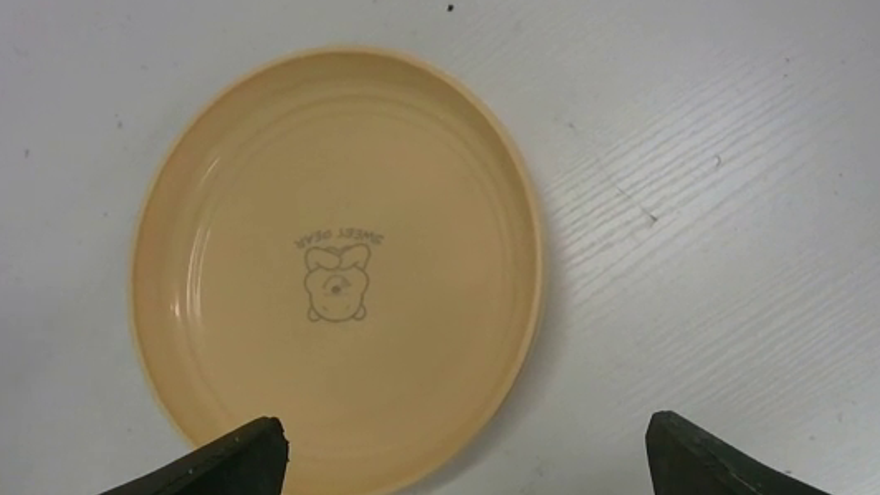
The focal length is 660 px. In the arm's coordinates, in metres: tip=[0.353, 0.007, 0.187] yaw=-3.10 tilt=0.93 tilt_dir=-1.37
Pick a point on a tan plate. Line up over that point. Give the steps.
Tan plate: at (339, 260)
Spot straight below the gripper: (548, 399)
Gap right in the image ≈ -0.092 m
Gap up in the image ≈ 0.065 m
Image right, in the arm's axes = (cos(yaw), sin(yaw)) = (cos(-3.10), sin(-3.10)) = (-0.999, -0.042)
Image up, in the arm's axes = (-sin(yaw), cos(yaw)) = (0.042, -0.999)
Move = gap right * image right + gap up * image up = -0.092 * (-0.999, -0.042) + 0.065 * (0.042, -0.999) = (0.095, -0.061) m
Target = tip + move = (0.353, 0.007) + (0.095, -0.061) = (0.448, -0.054) m
Distance to move = sqrt(0.095^2 + (-0.061)^2) = 0.113 m
Lined up before moving (within 0.02 m)? 0.113 >= 0.02, so no
